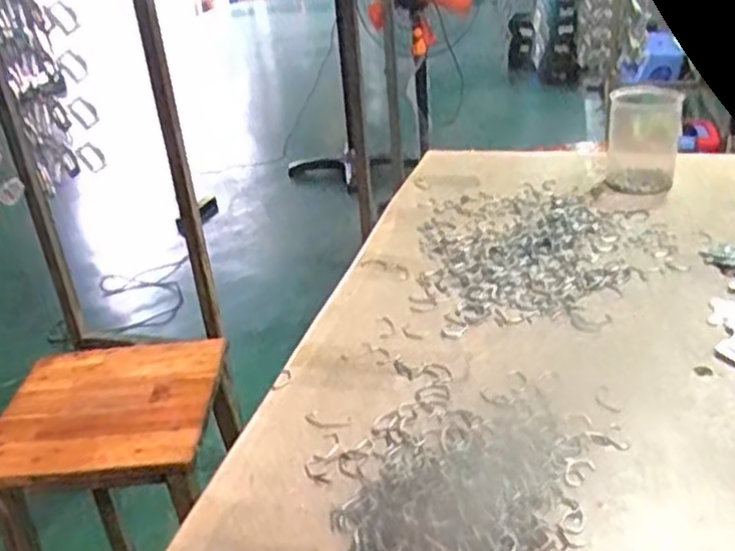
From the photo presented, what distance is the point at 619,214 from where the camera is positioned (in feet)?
3.455

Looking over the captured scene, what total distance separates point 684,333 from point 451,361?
9.63 inches

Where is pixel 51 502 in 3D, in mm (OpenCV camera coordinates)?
(-672, 482, 1586)

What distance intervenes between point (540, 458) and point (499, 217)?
522 mm

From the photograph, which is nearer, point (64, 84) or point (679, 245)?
point (679, 245)

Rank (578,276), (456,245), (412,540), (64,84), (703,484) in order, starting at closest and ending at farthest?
(412,540) < (703,484) < (578,276) < (456,245) < (64,84)

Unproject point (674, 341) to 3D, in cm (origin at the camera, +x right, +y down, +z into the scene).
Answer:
(31.5, 6.8, 76.6)

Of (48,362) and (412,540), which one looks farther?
(48,362)

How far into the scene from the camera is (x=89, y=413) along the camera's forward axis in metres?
1.022

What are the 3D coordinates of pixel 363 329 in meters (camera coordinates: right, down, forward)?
(-0.004, 0.060, 0.831)

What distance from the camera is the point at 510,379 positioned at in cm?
73.1

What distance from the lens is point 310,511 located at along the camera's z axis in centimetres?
60.1

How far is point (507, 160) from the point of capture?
4.144 feet

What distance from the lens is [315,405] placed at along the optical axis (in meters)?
0.718

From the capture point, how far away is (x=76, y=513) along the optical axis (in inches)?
62.88

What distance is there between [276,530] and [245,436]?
0.128 metres

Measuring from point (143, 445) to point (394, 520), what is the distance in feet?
1.801

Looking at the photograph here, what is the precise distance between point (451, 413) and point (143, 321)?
6.804 ft

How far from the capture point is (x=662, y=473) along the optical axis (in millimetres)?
608

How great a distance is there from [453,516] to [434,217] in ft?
2.149

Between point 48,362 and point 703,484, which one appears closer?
point 703,484

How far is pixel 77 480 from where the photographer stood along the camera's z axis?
93.7 centimetres

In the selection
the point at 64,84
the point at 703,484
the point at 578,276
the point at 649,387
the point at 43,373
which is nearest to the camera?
the point at 703,484
